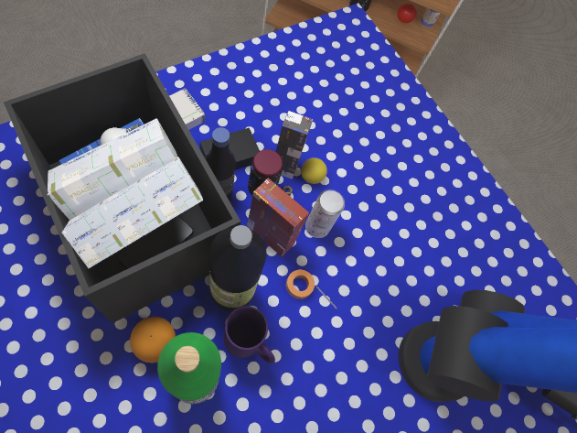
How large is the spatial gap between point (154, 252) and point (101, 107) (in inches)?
12.03

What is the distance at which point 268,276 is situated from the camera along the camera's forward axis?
3.185ft

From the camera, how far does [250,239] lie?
0.665 m

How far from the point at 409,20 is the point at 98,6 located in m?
1.495

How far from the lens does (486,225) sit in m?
1.092

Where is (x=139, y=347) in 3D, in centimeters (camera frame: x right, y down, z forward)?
(-25.7, 22.5, 81.8)

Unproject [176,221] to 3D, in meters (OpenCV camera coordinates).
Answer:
(-0.230, 0.011, 0.973)

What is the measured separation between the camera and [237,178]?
1044 millimetres

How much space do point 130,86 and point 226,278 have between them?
45.3 cm

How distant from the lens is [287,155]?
0.981 m

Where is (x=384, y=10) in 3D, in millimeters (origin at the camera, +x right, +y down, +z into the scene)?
(349, -752, 1745)

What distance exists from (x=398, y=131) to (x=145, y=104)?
589mm

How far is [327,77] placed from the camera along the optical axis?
1.189 m

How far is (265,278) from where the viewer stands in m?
0.968

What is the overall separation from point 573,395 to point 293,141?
66.6cm

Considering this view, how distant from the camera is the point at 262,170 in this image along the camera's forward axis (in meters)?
0.927

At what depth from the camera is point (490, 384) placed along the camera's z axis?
765mm

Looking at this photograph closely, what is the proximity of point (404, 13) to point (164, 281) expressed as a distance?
4.402 ft
